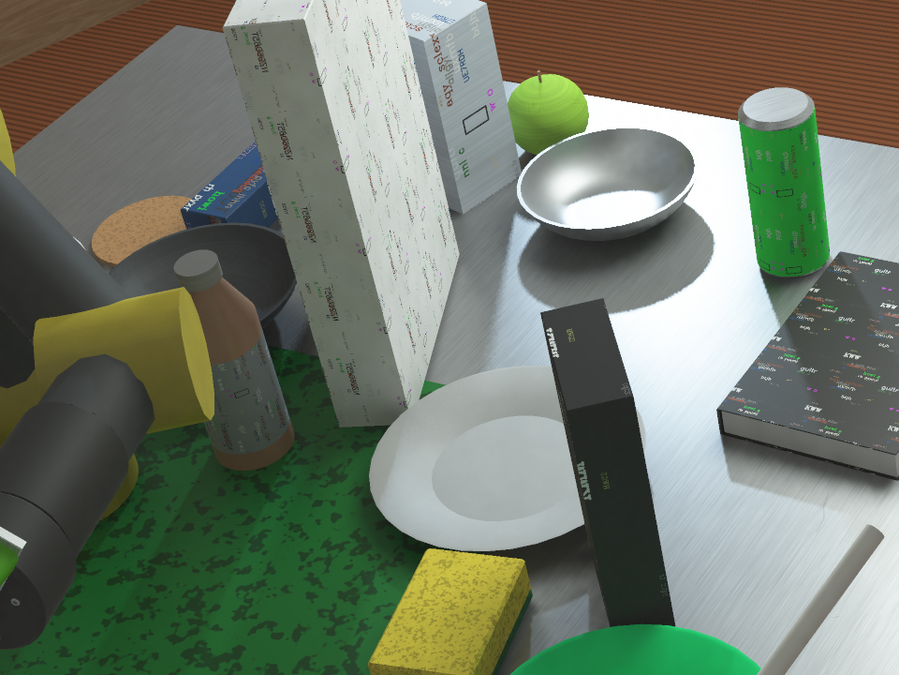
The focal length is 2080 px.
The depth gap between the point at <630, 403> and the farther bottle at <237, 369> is 0.9 ft.
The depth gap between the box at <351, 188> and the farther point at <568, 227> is 0.7 ft.
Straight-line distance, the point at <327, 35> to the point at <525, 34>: 8.0 ft.
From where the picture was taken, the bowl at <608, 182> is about 5.4 ft away.
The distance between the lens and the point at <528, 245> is 5.3 ft.
